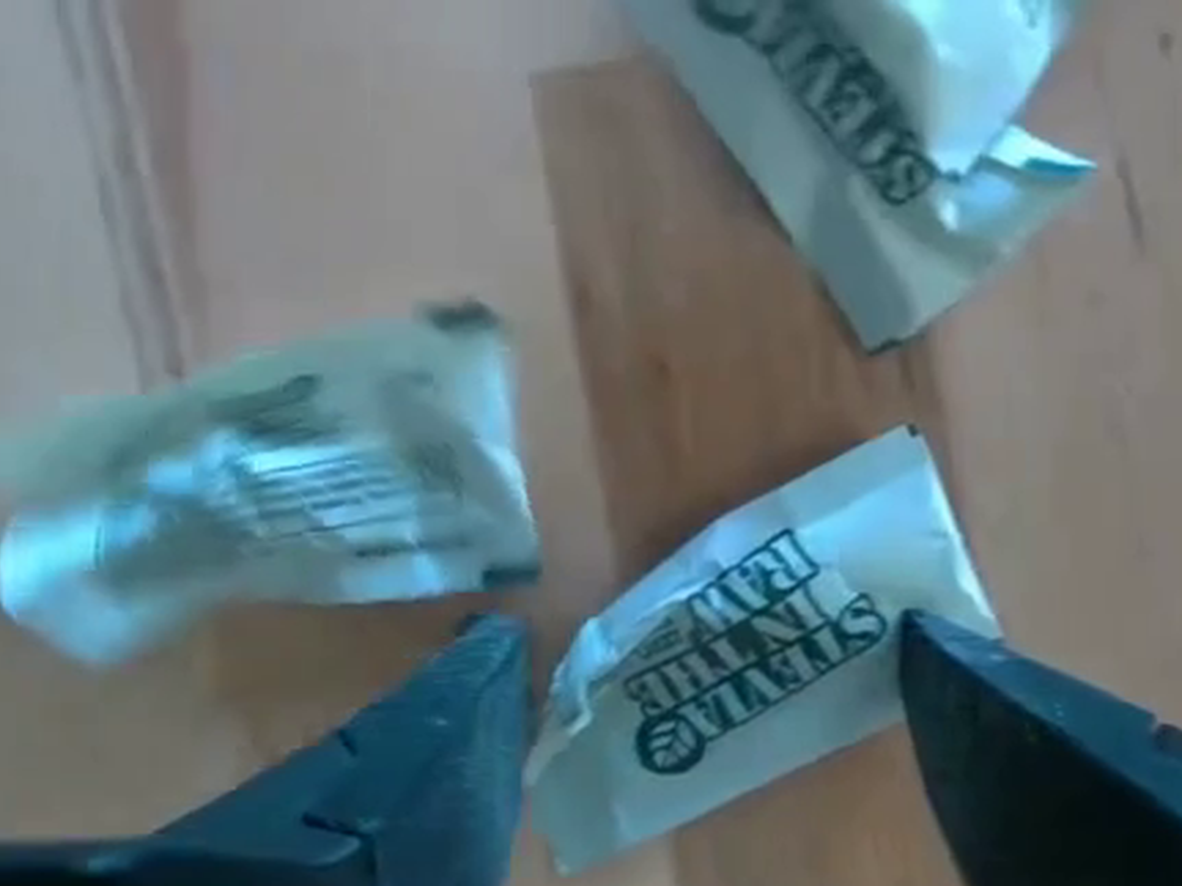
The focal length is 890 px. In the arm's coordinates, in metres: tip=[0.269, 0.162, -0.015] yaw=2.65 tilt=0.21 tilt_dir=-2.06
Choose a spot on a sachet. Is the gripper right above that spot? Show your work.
Sachet: pixel (747, 659)
Spot straight below the gripper: (732, 649)
Error right in the image ≈ 0.001 m
Error up in the image ≈ 0.002 m
Image right, in the arm's axes = (cos(yaw), sin(yaw)) = (cos(2.65), sin(2.65)) = (-0.882, 0.472)
Image up, in the arm's axes = (-sin(yaw), cos(yaw)) = (-0.472, -0.882)
Move = error right * image right + error up * image up = 0.001 * (-0.882, 0.472) + 0.002 * (-0.472, -0.882) = (-0.002, -0.001) m
Goal = tip + move = (0.269, 0.162) + (-0.002, -0.001) = (0.267, 0.161) m
Length of the move = sqrt((-0.002)^2 + (-0.001)^2) = 0.002 m
Lined up (within 0.02 m)? 0.002 < 0.02, so yes
